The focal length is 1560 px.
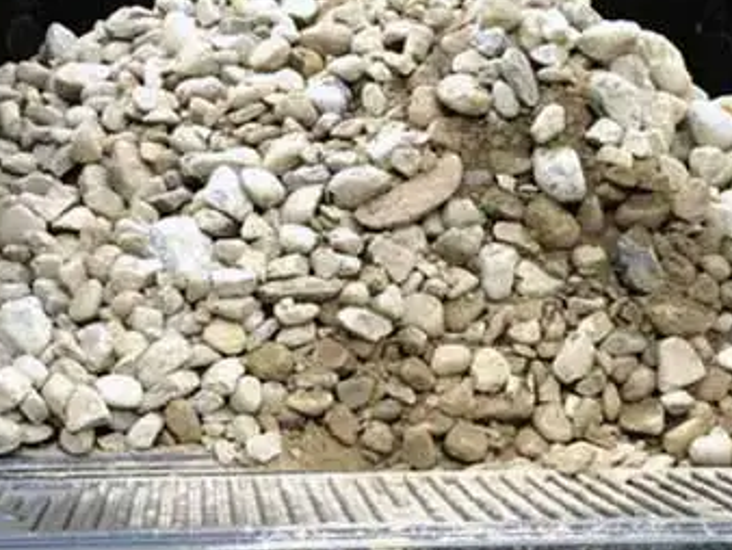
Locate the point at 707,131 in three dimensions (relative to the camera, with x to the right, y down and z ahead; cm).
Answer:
(73, -31, 329)

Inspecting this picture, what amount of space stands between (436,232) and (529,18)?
1.81 feet

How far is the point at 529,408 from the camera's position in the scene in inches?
117

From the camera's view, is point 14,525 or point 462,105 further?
point 462,105

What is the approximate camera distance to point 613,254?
314 centimetres

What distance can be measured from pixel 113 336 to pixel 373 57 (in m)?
0.88

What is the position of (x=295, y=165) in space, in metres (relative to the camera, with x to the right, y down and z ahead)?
(-0.14, -0.23, 3.23)

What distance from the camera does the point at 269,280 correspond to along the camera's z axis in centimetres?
305

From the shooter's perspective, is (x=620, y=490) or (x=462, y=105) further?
(x=462, y=105)

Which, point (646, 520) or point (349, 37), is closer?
point (646, 520)

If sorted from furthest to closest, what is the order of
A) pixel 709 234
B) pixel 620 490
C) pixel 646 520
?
pixel 709 234 > pixel 620 490 > pixel 646 520

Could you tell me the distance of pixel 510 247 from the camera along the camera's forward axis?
3.12 meters

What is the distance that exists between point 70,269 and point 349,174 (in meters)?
0.58

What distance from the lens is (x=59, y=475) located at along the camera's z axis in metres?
2.69

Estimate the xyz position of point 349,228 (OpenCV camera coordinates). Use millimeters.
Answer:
(-31, -92, 3103)

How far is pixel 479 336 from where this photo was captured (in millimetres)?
3043

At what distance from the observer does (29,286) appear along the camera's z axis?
3053 mm

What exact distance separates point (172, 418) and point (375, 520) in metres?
0.69

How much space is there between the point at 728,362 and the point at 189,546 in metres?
1.35

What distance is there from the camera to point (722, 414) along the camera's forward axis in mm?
2997

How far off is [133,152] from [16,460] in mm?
820

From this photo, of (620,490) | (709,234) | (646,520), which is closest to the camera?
(646,520)

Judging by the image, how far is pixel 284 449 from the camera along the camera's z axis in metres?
2.90
